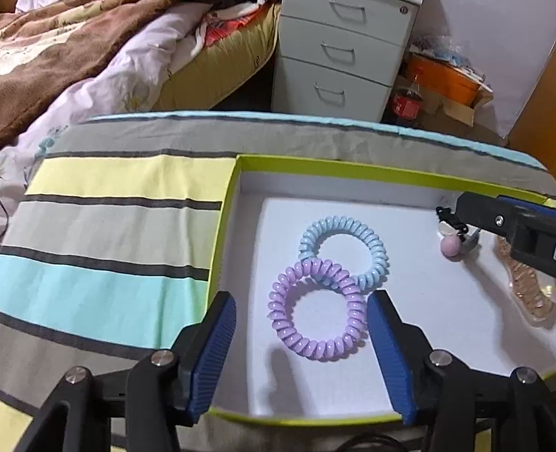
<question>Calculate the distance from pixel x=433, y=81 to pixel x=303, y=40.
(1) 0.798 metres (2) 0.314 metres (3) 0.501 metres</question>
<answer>3</answer>
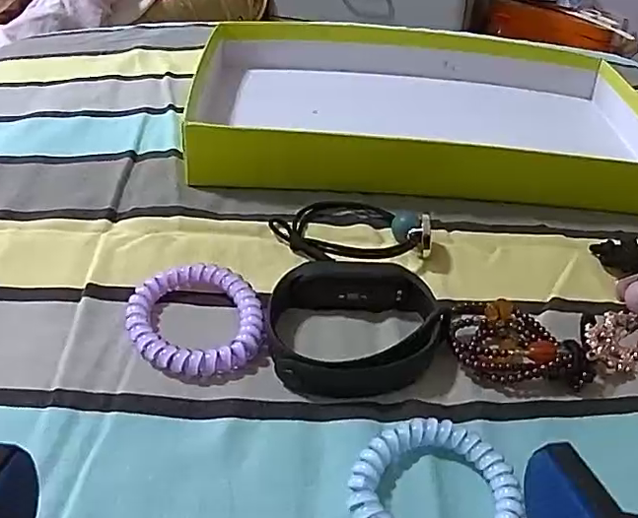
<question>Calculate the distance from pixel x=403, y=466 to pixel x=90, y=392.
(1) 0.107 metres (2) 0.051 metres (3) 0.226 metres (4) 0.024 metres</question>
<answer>1</answer>
